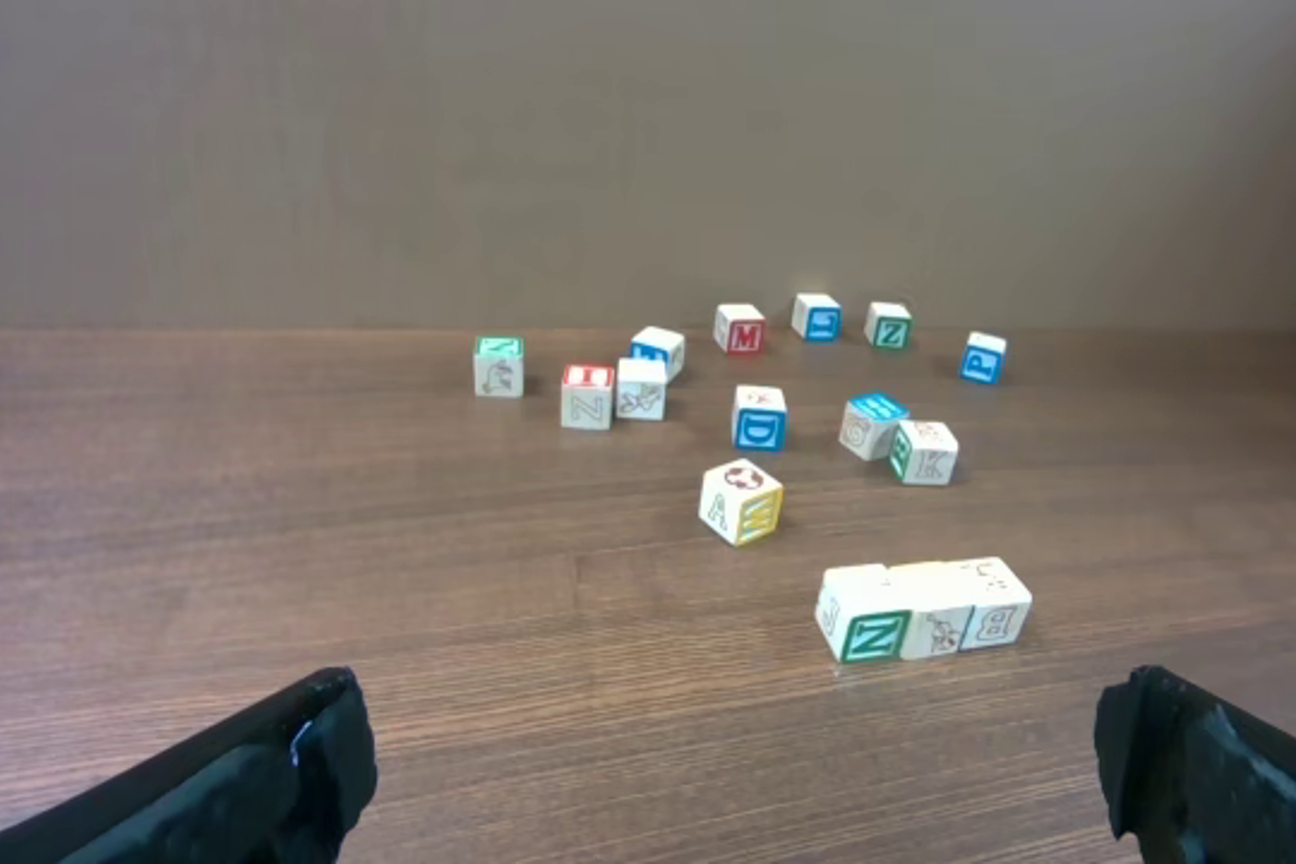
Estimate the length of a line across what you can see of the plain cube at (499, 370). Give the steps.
True size ≈ 3.9 cm
Opposite edges: (499, 337), (499, 397)
Apparent size = 397 - 337 = 60 px
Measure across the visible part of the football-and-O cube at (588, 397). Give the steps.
True size ≈ 3.9 cm
Opposite edges: (588, 366), (588, 428)
Apparent size = 428 - 366 = 62 px
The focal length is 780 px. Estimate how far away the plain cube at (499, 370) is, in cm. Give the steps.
Depth = focal length × true size / apparent size = 780 × 3.9 / 60 = 50.7 cm
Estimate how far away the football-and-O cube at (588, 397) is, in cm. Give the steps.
Depth = focal length × true size / apparent size = 780 × 3.9 / 62 = 49.1 cm
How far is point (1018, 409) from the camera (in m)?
0.59
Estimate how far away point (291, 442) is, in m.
0.43
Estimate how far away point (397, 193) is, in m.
0.54
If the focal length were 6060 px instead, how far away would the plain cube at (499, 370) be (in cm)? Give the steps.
Depth = focal length × true size / apparent size = 6060 × 3.9 / 60 = 393.9 cm
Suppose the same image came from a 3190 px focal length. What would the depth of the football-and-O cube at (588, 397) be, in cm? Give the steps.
Depth = focal length × true size / apparent size = 3190 × 3.9 / 62 = 200.7 cm
